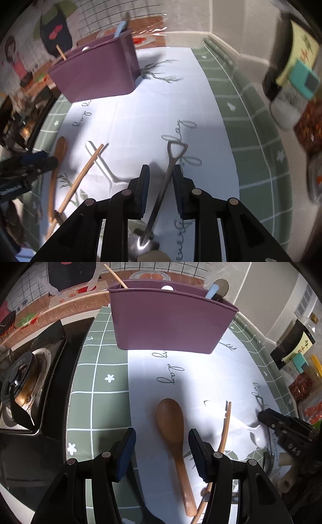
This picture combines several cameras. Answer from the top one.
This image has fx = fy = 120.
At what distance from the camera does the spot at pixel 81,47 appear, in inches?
6.9 inches

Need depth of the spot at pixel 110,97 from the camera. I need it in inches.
8.5 inches

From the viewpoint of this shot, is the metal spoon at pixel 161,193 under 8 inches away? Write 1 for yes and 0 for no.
1

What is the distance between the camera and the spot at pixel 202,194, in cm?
7.3 centimeters

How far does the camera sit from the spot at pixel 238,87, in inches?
6.9 inches

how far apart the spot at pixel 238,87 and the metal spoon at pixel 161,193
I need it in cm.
21.0 centimeters

